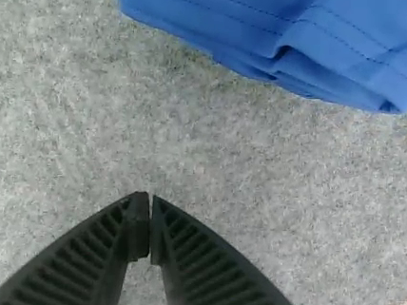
- does pixel 19,137 sit further than 10cm away from the lens
Return a boolean.
- True
- depth check: pixel 65,0 beyond pixel 296,286? Return a boolean.
- False
- In terms of distance to the camera, which is greater: pixel 231,50 or pixel 137,146? Answer in a sentence.
- I think pixel 137,146.
- Depth of pixel 89,93 from the viewer? Tell me briefly.
- Depth: 22.9cm.
